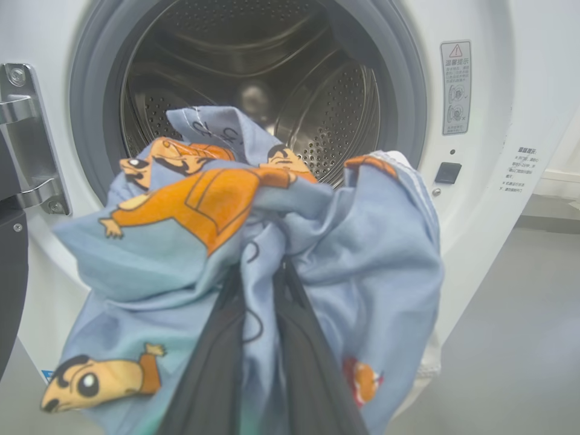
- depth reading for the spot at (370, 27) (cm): 23
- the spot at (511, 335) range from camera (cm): 73
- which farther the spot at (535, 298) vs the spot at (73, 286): spot at (535, 298)
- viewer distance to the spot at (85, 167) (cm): 26
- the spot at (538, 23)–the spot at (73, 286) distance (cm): 50
